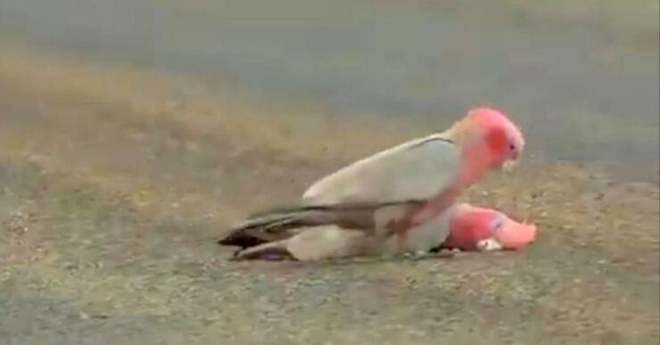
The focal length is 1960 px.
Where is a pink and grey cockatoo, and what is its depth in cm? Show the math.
Location: (419, 241)
Opposite edges: (240, 251), (534, 227)
Apparent size = √((534 - 240)² + (251 - 227)²) = 295 px
Actual size ≈ 30.5 cm
Depth = focal length × actual size / apparent size = 1960 × 30.5 / 295 = 202.6 cm
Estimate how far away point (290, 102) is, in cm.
216.1
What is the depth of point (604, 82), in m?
2.38
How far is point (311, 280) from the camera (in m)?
1.94
